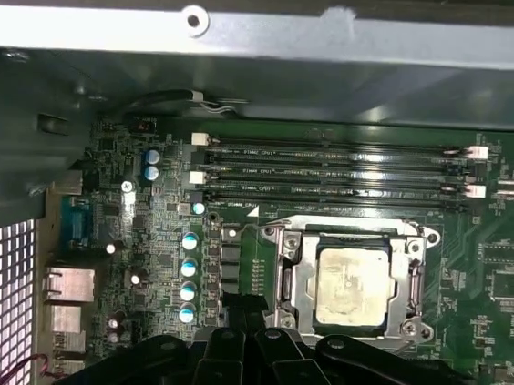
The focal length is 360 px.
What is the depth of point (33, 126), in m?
0.117
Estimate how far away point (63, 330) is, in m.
0.184
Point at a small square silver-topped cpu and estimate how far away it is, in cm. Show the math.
Location: (353, 284)
Endpoints: (353, 248), (353, 326)
Size in pixels = 326 − 248 = 78 px
Physical size ≈ 4.4 cm
Distance from the camera = focal length × physical size / size in pixels = 360 × 4.4 / 78 = 20.3 cm
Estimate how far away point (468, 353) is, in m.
0.211
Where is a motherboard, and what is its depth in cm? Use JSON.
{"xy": [371, 232], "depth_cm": 20.6}
